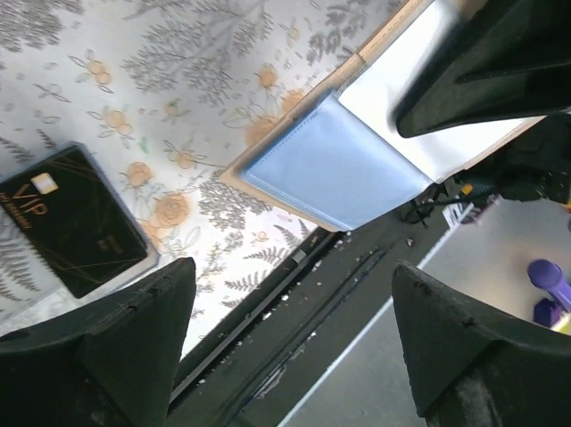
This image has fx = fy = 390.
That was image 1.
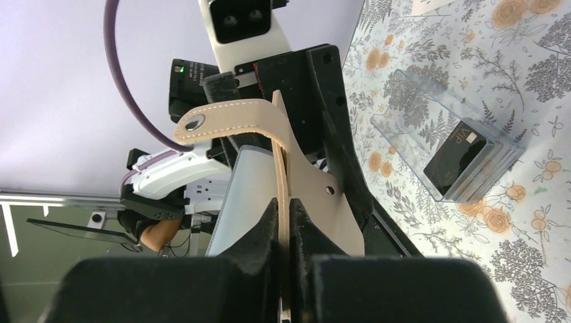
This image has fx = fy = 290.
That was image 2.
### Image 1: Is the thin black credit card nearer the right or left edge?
Left

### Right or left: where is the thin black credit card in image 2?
Right

